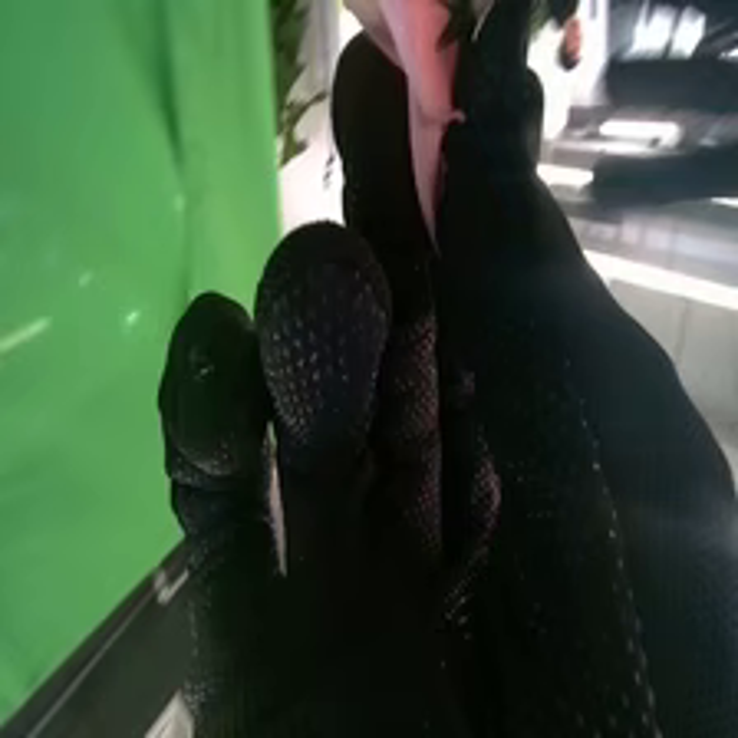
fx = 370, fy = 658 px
Question: Check: the surface at (116, 219) nearer than 500 millimeters to camera?
Answer: nope

Question: Tell me the distance from the camera to the surface at (130, 153). I need it in mm. A rough figure will do.
Answer: 987 millimeters

Question: Give the depth of the surface at (37, 621) relative to the camera. I need it in mm. A rough figure will do.
Answer: 1018 millimeters

Question: How far off is the surface at (67, 479) from whoever took this picture in mm? A rough figure will do.
Answer: 1004 millimeters

Question: Verify: the surface at (28, 397) has smaller depth from the camera than the surface at (182, 215).
Answer: yep

Question: Give me the range from the camera to the surface at (196, 232). I need it in mm. A rough figure will do.
Answer: 1157 millimeters

Question: Any idea how far the surface at (130, 153) is from the surface at (67, 479) in mm? A rough figure will do.
Answer: 527 millimeters

Question: How far apart, point to point, are the surface at (196, 232) and the surface at (37, 621) in mm? A rough figure will do.
Answer: 744 millimeters

